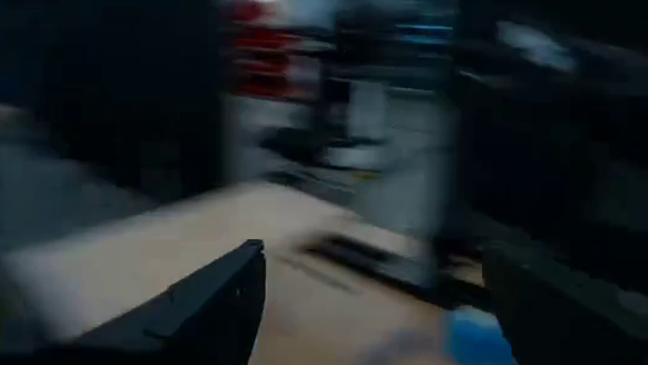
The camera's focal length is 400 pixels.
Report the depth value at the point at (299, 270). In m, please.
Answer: 0.772 m
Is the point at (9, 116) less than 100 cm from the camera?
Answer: no
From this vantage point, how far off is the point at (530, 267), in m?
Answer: 0.085 m
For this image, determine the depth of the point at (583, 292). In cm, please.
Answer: 7.2 cm
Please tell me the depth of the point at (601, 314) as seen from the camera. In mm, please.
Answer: 64 mm
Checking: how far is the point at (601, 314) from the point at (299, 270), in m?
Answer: 0.730 m
